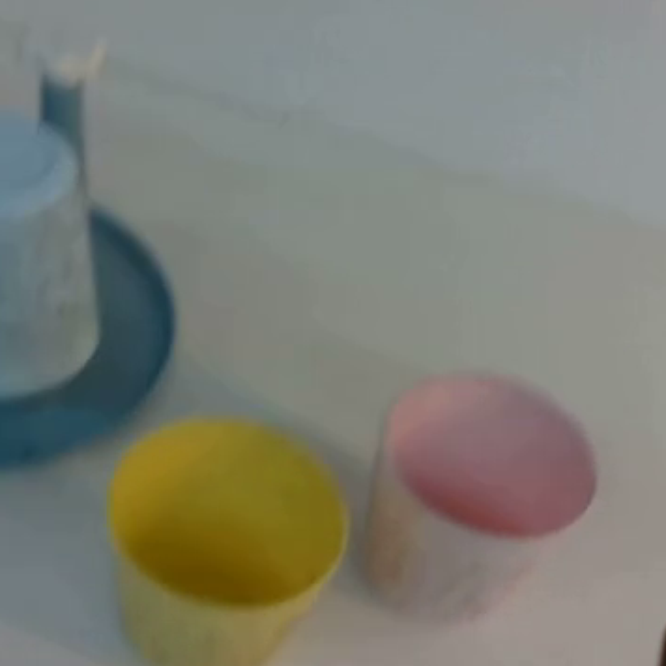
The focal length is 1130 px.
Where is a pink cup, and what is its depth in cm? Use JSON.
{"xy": [487, 472], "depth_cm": 49.2}
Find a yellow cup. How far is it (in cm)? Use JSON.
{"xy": [229, 519], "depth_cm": 45.6}
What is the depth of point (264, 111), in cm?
77.5
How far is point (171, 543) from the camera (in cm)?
46.2
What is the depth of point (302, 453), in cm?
41.7
